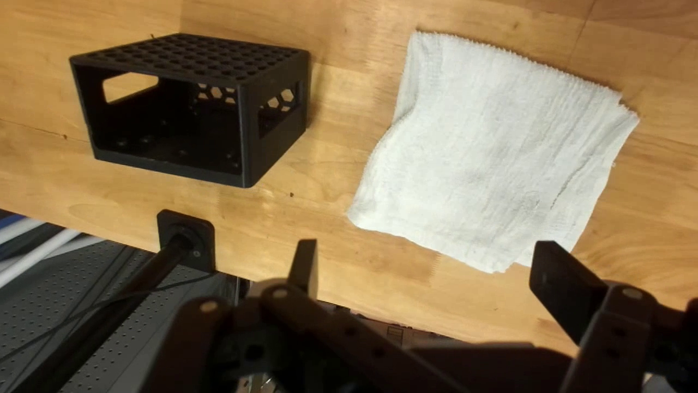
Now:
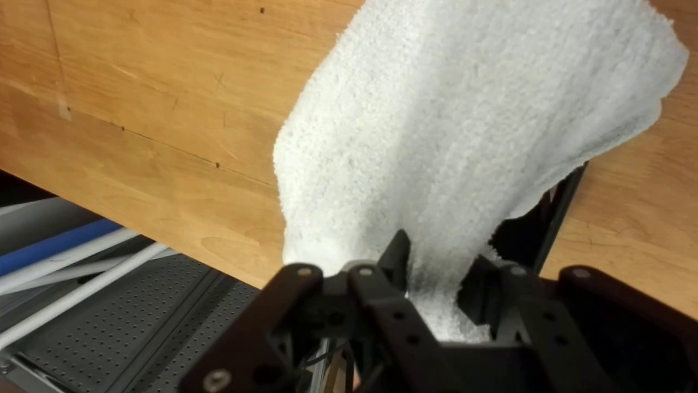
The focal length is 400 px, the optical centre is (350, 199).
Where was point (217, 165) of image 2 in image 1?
[64, 136]
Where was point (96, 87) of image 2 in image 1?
out of view
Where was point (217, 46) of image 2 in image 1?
[38, 28]
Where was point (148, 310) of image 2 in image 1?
[59, 299]
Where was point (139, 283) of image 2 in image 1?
[47, 276]
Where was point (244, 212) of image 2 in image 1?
[98, 177]
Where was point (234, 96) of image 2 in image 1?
[63, 72]
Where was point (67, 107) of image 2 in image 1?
out of view
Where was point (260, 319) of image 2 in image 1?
on the gripper
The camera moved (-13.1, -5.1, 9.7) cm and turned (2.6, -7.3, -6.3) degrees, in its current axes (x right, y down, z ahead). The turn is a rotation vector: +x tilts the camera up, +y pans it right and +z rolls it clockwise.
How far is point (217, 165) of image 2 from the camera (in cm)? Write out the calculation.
In image 1: (64, 136)
Lens distortion: small
Without the rotation = (64, 136) rotated by (-2.6, 7.3, 6.3) degrees = (143, 133)
Parallax in x = 143 − 217 = -74 px
Pixels from centre = 143 − 350 = -207 px
Depth = (focal length × move right − pixels from centre × move ahead) ÷ parallax = (400 × (-13.1) − (-207) × 9.7) ÷ (-74) = (-5240 − (-2007.9)) ÷ (-74) = -3232.1 ÷ (-74) = 43.7 cm
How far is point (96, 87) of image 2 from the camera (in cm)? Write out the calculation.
In image 1: out of view, so can't triangulate
Estimated depth ≈ 46.8 cm
